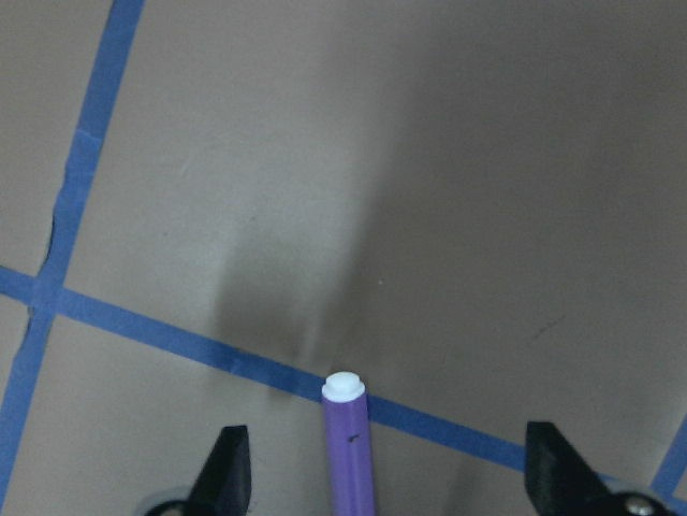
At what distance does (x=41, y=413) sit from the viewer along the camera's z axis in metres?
0.18

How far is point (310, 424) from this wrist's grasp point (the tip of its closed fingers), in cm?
3.7

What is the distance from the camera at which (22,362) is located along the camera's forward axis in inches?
7.11

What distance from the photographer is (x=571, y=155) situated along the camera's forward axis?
17.0cm

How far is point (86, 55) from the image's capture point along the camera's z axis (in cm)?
16.3

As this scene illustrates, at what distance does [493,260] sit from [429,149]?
0.04m

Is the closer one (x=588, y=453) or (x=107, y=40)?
(x=107, y=40)

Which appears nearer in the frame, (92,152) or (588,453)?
(92,152)

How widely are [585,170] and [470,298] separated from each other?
0.06 m

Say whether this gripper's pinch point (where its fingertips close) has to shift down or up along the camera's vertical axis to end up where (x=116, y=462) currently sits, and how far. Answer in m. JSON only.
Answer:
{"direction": "down", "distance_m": 0.019}

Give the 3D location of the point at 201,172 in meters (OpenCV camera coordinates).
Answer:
(-0.049, -0.030, 0.170)

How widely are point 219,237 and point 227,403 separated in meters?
0.06

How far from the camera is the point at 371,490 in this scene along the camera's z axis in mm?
182

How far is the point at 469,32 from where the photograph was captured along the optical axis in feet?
0.53

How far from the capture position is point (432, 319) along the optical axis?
180 mm

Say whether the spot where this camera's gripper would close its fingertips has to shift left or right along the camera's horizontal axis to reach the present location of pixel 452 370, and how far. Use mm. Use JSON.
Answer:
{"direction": "right", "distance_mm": 27}

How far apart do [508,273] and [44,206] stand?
0.535 feet

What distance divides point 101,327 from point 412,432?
0.395ft

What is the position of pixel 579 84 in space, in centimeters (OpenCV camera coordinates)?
(7.8, -5.8, 16.6)

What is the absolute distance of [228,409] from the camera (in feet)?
0.61

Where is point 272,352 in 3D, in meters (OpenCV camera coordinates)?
(-0.027, 0.034, 0.181)

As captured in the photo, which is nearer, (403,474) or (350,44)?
(350,44)

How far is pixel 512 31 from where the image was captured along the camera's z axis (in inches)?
6.40

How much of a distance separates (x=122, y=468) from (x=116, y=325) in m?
0.06

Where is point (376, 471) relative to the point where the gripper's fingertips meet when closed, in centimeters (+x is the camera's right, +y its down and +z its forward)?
(-0.1, 2.3, 3.0)
